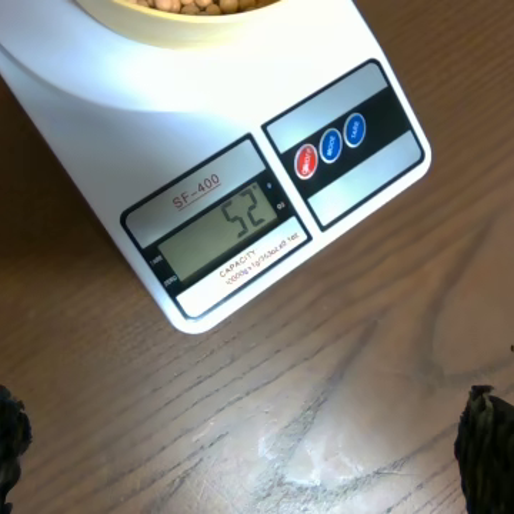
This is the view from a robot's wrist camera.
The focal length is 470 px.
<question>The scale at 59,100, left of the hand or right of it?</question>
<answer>left</answer>
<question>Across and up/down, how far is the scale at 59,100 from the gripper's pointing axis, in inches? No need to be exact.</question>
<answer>left 3; up 2</answer>
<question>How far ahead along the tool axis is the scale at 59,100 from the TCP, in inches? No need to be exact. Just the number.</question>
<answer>5</answer>
